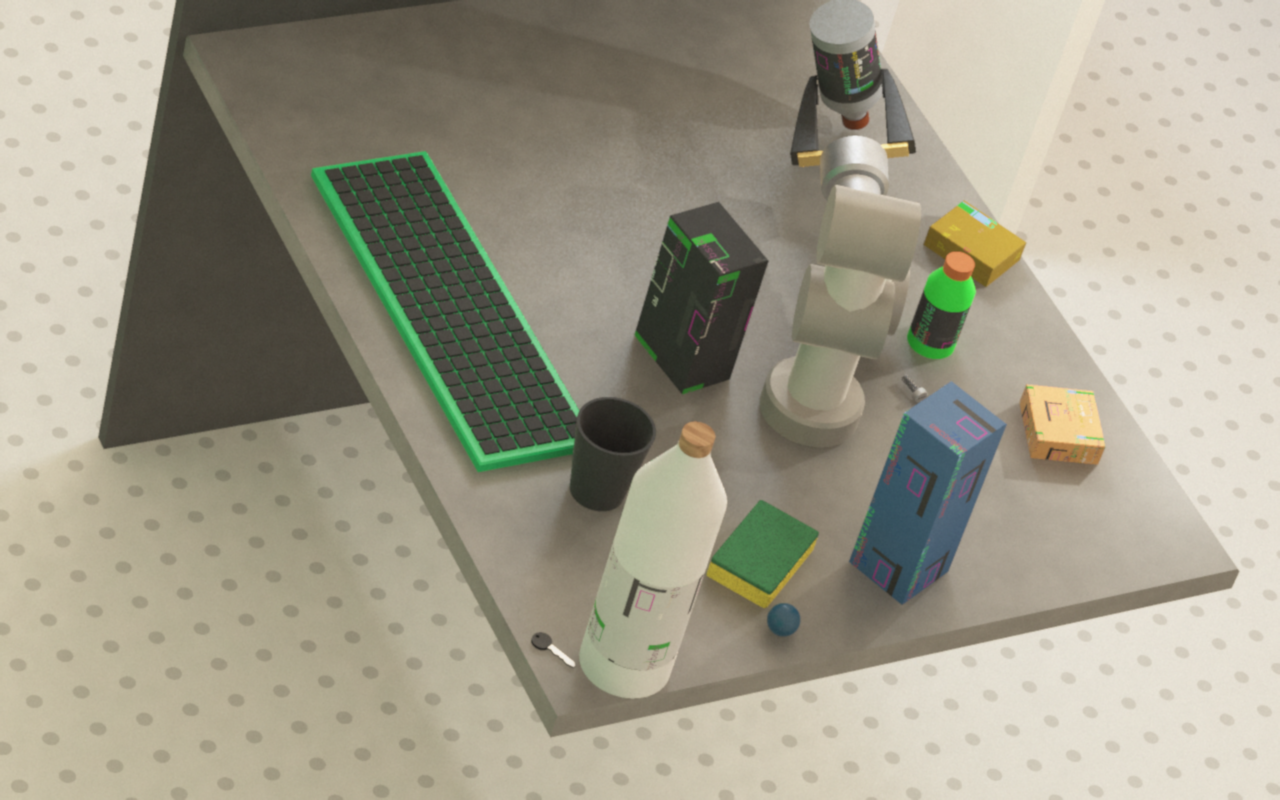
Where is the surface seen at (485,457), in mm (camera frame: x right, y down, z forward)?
(-150, 56, 3977)

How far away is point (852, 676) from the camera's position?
15.679 feet

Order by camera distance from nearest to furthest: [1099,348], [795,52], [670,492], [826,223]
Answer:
[670,492]
[826,223]
[795,52]
[1099,348]

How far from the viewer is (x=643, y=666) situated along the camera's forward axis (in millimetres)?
3785

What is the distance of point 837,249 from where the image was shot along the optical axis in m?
3.949

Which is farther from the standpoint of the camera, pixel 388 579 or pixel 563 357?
pixel 388 579

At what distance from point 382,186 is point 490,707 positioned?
2.306 ft

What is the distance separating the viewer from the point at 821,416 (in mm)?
4091

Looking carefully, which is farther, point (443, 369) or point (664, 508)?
point (443, 369)

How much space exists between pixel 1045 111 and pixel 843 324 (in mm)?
1277

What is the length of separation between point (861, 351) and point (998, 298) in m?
0.348

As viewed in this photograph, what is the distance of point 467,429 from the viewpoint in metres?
3.999

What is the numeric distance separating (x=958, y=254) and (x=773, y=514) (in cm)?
38.1

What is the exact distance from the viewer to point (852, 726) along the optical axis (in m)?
4.723

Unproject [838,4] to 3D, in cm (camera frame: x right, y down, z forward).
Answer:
(21.2, -42.2, 436.7)

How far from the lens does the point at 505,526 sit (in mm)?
3937

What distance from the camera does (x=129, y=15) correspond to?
5.334 m
